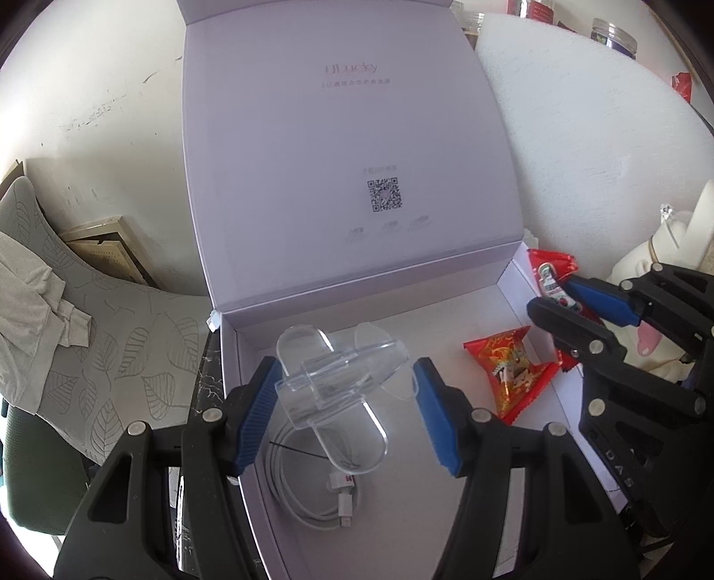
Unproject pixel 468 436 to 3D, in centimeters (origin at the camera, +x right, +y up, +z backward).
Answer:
(3.7, -4.6, -6.9)

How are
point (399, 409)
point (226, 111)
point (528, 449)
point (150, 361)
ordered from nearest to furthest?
1. point (528, 449)
2. point (226, 111)
3. point (399, 409)
4. point (150, 361)

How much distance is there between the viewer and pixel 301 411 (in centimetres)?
10.4

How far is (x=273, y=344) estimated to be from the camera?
0.190 m

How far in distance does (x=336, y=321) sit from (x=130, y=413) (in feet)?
1.807

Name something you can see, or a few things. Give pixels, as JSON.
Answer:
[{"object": "clear plastic holder", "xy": [339, 379]}, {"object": "coiled white cable", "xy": [313, 495]}, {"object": "light cloth", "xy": [31, 308]}, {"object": "big pale purple box", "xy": [446, 513]}]

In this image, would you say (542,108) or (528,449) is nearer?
(528,449)

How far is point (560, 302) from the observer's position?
108 mm

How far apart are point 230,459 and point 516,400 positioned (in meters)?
0.164

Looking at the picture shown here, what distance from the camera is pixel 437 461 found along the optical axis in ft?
0.473

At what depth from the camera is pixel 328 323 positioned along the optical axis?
19.0 cm

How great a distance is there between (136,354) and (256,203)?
1.895 ft

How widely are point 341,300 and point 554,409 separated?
0.189 meters

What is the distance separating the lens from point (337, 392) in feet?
0.360

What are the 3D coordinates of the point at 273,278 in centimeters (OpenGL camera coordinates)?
(-4.2, 0.4, -15.1)

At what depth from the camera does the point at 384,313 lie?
202mm

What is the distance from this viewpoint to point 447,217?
16.3cm

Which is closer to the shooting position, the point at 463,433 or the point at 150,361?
the point at 463,433
